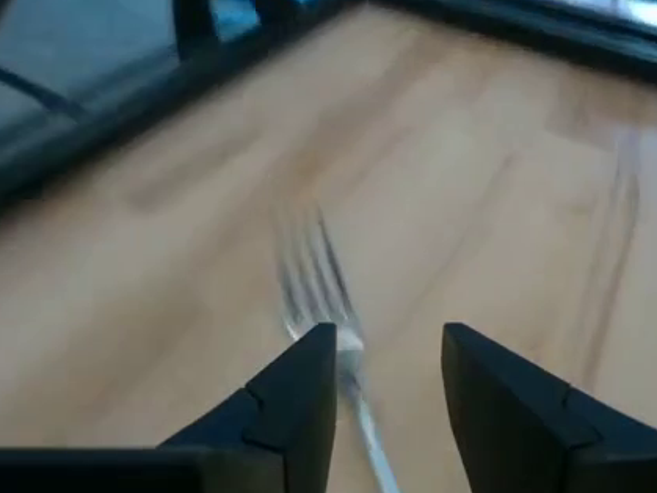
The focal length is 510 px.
Is it the case that the spot at 248,27 lies farther from the camera than the tines near 311,280?
A) Yes
B) No
A
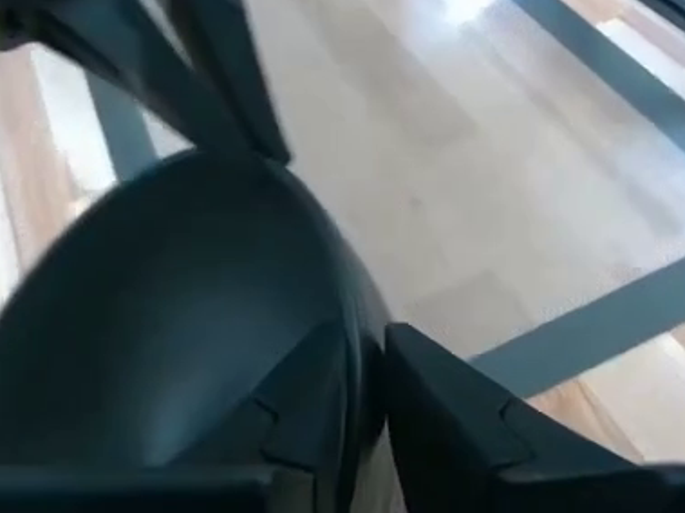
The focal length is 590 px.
Is it the case that the spot at 235,4 lies farther from the camera than the spot at 519,347?
A) No
B) Yes
A
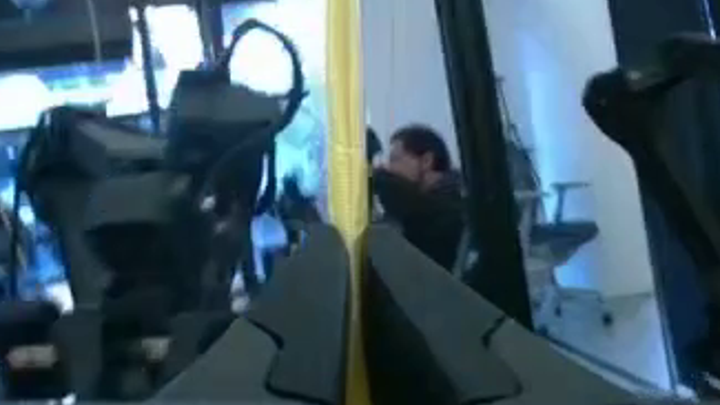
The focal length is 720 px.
Is it the case that the spot at 200,322 lies farther from the camera than the spot at 23,1?
A) No
B) Yes
A
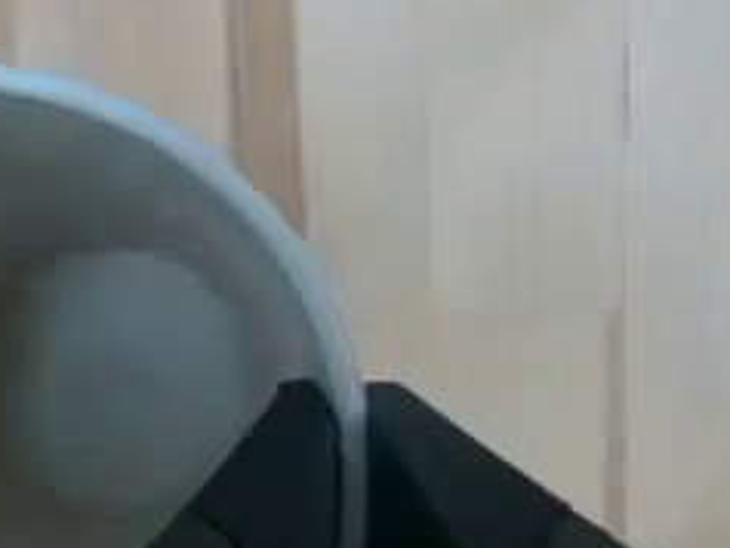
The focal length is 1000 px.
Is it the case that the spot at 401,155 lies farther from the camera than the spot at 405,543?
A) No
B) Yes
B
